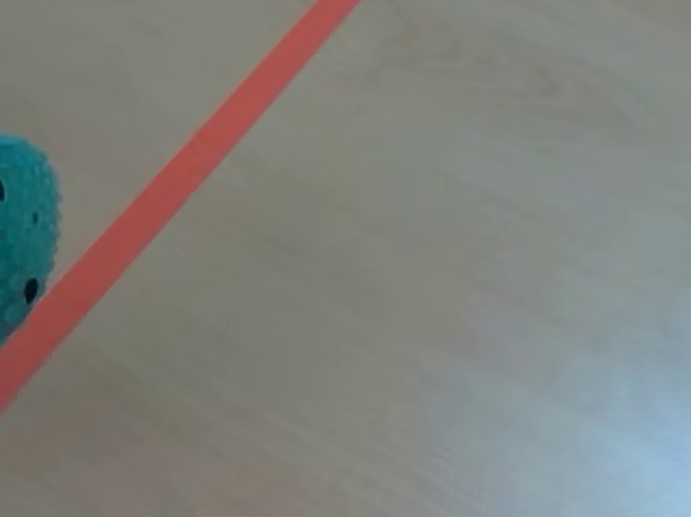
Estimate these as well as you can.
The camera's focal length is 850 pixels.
(1) please estimate depth for pixel (x=85, y=271)
A) 60.8 centimetres B) 36.9 centimetres
Solution: B
(2) What's the depth of pixel (x=458, y=122) in this frame?
A) 39.7 centimetres B) 61.1 centimetres
Solution: A
(3) What is the depth value of pixel (x=399, y=208)?
A) 37.4 centimetres B) 79.3 centimetres
Solution: A
(4) Estimate depth: pixel (x=375, y=200).
A) 37.7 centimetres B) 10.9 centimetres C) 16.5 centimetres D) 24.9 centimetres
Solution: A
